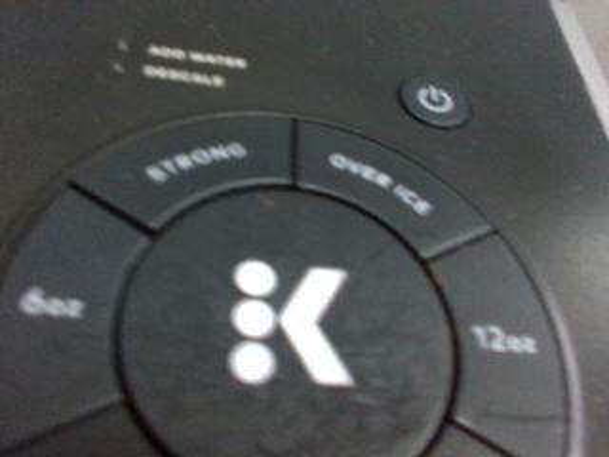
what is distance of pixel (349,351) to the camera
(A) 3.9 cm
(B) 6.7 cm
(B)
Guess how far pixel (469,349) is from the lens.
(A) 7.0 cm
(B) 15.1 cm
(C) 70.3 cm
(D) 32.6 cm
(A)
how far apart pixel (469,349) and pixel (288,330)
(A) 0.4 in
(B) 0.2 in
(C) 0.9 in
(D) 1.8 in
(C)
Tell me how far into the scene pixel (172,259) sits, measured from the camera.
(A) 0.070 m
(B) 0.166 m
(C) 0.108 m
(A)
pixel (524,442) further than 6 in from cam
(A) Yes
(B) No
(B)
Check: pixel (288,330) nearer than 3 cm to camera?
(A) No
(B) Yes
(A)
